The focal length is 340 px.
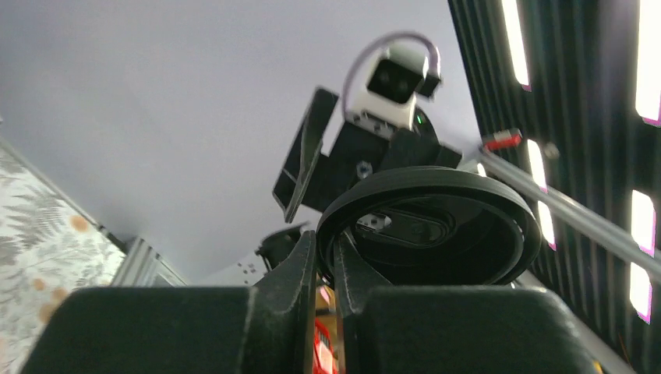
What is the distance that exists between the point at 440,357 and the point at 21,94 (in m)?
0.939

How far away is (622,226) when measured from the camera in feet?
7.925

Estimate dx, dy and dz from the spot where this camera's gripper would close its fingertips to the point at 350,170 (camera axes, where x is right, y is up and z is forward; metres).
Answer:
(0.019, 0.037, 0.162)

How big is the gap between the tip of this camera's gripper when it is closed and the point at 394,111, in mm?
196

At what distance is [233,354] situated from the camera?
0.030 metres

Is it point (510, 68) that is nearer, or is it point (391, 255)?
point (391, 255)

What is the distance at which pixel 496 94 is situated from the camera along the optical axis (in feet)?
10.220

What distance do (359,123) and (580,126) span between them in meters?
2.729

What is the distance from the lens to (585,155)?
8.031 feet

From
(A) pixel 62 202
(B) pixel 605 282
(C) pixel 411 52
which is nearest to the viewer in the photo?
(C) pixel 411 52

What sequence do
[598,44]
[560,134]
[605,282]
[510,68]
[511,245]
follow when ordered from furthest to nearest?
[605,282]
[510,68]
[560,134]
[598,44]
[511,245]

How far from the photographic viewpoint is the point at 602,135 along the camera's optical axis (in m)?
2.240

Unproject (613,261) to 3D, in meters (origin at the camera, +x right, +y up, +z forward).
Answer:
(2.375, -0.599, 2.803)

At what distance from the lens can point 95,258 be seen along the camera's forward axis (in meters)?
0.709

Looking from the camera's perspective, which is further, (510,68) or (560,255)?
(560,255)

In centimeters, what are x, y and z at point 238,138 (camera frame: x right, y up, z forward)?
(-23.1, 12.8, 82.0)

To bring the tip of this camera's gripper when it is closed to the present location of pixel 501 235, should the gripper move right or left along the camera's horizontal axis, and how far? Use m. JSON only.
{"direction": "right", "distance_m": 0.071}

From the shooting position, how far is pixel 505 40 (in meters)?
2.695

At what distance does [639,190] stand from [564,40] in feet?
3.584

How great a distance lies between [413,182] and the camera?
0.111m

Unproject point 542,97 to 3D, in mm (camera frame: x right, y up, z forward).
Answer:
(1640, 726, 2595)

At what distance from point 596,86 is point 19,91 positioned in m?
2.771

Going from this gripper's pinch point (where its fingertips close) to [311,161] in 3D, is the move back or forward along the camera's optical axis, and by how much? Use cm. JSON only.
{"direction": "forward", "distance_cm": 10.8}

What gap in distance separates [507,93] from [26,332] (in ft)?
11.015

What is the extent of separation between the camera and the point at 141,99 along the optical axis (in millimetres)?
734

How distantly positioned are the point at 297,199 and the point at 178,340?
206mm

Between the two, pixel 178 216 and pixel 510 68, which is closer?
pixel 178 216
